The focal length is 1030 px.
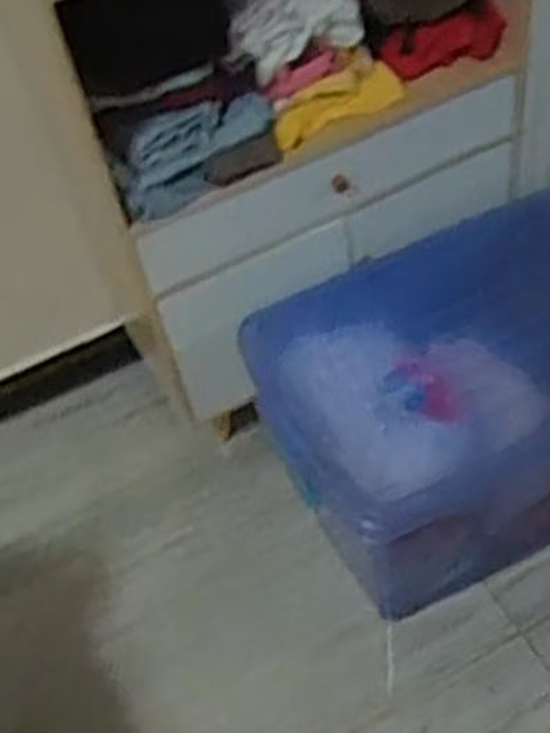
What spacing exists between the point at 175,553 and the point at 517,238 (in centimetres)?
68.7

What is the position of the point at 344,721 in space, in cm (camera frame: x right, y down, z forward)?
(9.7, 49.5, 140.1)

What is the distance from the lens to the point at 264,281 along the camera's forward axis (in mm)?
1446

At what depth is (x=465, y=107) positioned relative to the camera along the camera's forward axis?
1.336 m

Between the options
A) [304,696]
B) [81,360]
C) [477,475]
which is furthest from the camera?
[81,360]

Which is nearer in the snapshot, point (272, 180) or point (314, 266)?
point (272, 180)

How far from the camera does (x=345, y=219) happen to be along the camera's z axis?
4.702 ft

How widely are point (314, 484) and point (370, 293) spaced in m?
0.313

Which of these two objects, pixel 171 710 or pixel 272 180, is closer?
pixel 272 180

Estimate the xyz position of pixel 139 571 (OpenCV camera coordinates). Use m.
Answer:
(-0.202, 0.311, 1.559)

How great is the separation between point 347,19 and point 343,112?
0.113 m

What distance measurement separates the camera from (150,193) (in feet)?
4.177

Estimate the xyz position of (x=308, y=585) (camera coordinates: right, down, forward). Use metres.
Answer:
(0.051, 0.329, 1.529)

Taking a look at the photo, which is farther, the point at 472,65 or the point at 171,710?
the point at 171,710

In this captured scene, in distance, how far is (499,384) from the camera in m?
1.348

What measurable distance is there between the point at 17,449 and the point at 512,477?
0.865 metres

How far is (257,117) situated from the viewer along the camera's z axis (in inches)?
50.92

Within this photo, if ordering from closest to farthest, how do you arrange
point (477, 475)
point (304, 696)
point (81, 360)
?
point (477, 475), point (304, 696), point (81, 360)

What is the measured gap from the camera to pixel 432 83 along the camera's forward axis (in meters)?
1.326

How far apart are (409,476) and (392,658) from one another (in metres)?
0.325

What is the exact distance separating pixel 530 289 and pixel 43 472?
89.1 centimetres

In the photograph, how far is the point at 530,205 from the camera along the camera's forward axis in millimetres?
1416

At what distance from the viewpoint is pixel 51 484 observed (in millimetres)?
1801
